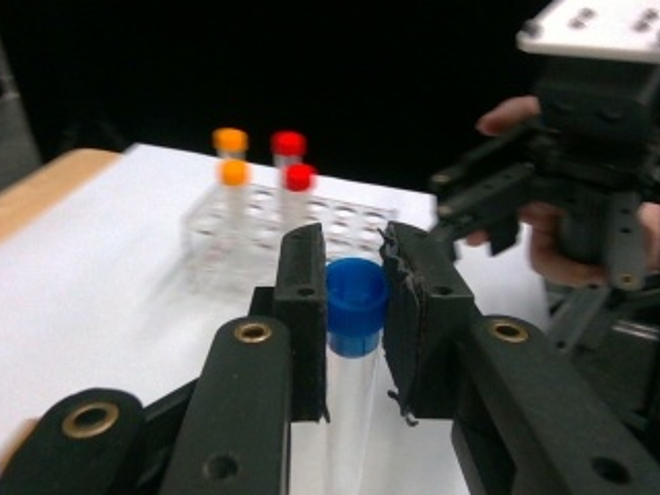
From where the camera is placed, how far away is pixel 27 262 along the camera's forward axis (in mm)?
389

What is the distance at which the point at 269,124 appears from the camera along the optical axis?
42.39 inches

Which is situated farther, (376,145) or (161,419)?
(376,145)

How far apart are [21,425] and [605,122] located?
357 millimetres

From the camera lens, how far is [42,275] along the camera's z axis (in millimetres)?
378

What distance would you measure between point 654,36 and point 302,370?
18.2 centimetres

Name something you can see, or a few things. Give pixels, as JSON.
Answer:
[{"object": "clear plastic rack", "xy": [287, 221]}, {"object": "clear test tube", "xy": [351, 392]}]

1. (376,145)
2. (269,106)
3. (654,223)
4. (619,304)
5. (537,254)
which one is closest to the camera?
(619,304)

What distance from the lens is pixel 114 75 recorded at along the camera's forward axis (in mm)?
1243

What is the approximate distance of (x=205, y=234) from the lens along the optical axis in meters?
0.336

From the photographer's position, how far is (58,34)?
1.186 metres

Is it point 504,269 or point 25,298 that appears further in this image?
point 504,269

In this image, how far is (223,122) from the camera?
1.142m

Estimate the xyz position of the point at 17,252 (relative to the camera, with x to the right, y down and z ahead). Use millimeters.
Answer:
(-289, 5, 399)

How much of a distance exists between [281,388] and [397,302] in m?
0.037

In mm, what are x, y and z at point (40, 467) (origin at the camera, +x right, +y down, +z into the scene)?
(-33, 25, 49)

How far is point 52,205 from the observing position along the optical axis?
0.496m

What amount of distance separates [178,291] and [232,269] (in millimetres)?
57
